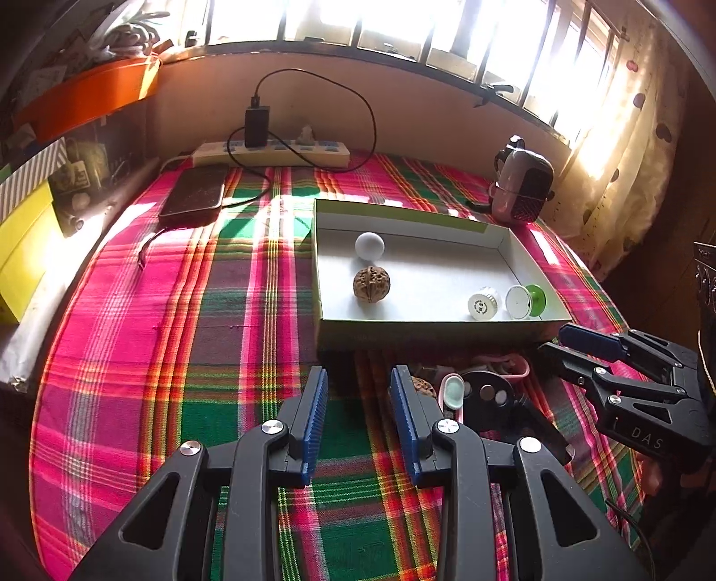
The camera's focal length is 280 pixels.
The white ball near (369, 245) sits 0.240 m from the camera.
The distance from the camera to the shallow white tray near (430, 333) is 0.180 m.
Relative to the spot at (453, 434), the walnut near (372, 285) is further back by 0.129 m.
